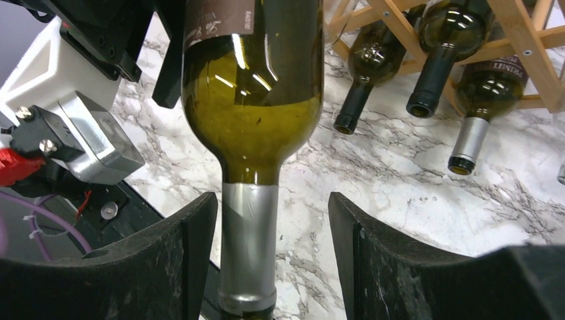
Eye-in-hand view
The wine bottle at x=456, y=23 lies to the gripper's right.
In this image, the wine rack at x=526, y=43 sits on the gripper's right.
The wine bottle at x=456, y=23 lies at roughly 30.2 cm from the camera.
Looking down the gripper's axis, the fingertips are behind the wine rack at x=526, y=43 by 19.7 cm.
